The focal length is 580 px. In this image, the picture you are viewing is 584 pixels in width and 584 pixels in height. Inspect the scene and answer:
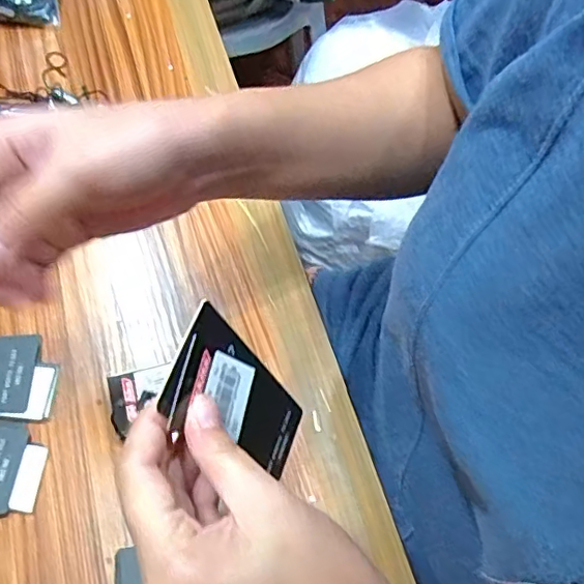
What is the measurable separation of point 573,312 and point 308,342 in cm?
19.7

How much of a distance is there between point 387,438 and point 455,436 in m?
0.10

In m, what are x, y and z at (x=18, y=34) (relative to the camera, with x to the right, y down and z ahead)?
(-0.244, -0.225, 0.521)

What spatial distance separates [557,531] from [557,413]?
0.04 meters

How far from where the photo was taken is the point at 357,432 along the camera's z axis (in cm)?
35.1

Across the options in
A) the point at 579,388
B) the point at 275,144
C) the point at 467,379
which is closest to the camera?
the point at 579,388

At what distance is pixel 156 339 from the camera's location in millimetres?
375

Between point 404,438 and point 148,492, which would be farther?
point 404,438

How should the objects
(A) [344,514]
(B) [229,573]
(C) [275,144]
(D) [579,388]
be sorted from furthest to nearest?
(A) [344,514]
(C) [275,144]
(D) [579,388]
(B) [229,573]

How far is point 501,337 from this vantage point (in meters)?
0.23

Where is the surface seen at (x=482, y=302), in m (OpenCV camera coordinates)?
(0.074, 0.005, 0.233)

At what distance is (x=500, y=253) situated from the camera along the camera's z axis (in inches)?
8.92

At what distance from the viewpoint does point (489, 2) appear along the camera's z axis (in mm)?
303

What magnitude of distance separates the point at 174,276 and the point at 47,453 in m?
0.14

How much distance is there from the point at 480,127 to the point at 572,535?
14.9 cm

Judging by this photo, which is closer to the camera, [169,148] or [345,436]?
[169,148]

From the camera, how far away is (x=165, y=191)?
25.7cm

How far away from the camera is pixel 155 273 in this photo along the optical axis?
394mm

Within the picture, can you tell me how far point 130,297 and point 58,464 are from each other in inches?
4.60

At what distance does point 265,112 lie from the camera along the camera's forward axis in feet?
0.94

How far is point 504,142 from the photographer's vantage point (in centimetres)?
22.6

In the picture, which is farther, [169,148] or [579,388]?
[169,148]

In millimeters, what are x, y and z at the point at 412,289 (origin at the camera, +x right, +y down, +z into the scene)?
(53, 0, 262)
